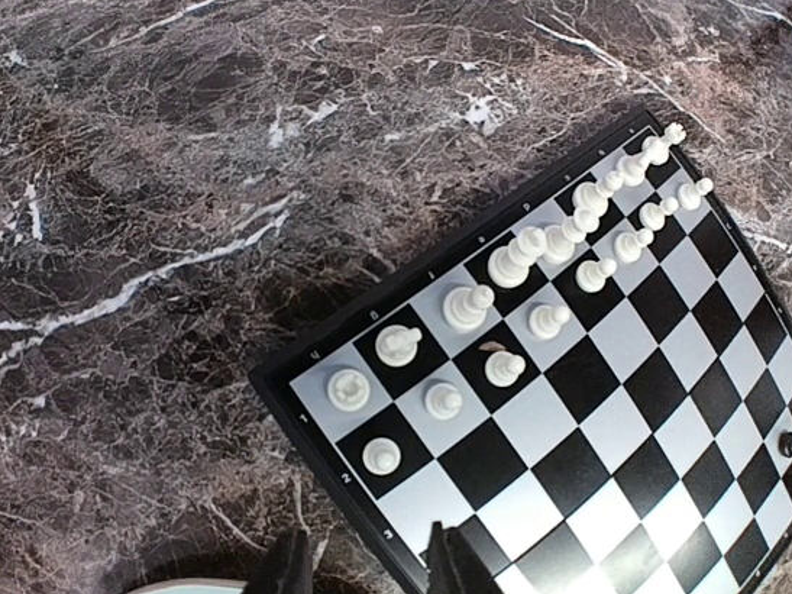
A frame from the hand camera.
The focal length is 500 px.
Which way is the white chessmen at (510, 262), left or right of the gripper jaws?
right
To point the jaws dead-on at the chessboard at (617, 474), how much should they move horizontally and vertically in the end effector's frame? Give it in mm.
123 right; 80 down
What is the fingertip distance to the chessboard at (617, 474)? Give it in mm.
172
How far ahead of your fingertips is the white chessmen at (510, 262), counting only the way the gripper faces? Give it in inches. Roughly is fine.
6
